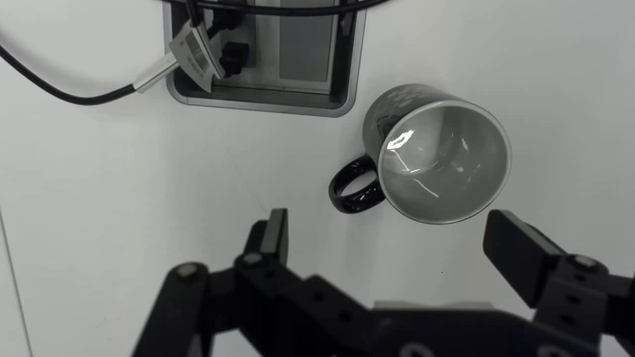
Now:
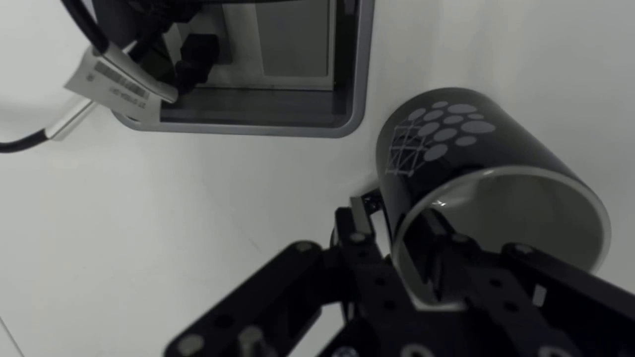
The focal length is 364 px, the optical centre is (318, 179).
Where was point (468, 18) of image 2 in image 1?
[429, 43]
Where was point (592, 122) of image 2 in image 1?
[512, 119]
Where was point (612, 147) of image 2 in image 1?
[527, 137]
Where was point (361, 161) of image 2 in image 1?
[354, 142]
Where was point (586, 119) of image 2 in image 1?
[508, 116]
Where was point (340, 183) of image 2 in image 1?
[337, 159]
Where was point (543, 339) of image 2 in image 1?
on the gripper
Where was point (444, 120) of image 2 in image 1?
[413, 95]
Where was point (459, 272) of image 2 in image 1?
on the gripper
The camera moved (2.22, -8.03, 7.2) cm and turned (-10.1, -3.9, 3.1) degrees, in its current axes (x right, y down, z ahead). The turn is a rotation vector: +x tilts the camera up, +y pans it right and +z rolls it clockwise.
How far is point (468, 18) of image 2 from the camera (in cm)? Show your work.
Match in image 1: (429, 43)
Lens distortion: small
Corrected for the turn = (429, 43) rotated by (10.1, 3.9, -3.1) degrees = (458, -48)
Parallax in y = -48 - 18 = -66 px
Pixels from centre = -48 - 179 = -227 px
Depth = (focal length * move down - pixels from centre * move ahead) / parallax = (364 * (-8.03) - (-227) * 7.2) / (-66) = (-2922.92 - (-1634.4)) / (-66) = -1288.52 / (-66) = 19.5 cm
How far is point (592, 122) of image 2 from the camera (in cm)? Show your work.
Match in image 1: (512, 119)
Lens distortion: small
Corrected for the turn = (512, 119) rotated by (10.1, 3.9, -3.1) degrees = (550, 34)
Parallax in y = 34 - 122 = -88 px
Pixels from centre = 34 - 179 = -145 px
Depth = (focal length * move down - pixels from centre * move ahead) / parallax = (364 * (-8.03) - (-145) * 7.2) / (-88) = (-2922.92 - (-1044)) / (-88) = -1878.92 / (-88) = 21.4 cm
